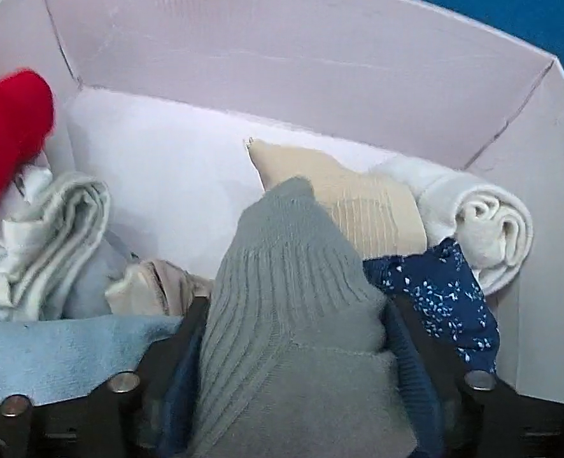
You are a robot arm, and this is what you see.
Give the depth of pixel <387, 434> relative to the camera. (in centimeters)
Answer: 8.8 cm
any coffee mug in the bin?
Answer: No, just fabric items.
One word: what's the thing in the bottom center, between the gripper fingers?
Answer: Sock
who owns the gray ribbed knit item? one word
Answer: Unknown
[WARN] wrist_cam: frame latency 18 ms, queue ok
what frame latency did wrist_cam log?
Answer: 18 ms
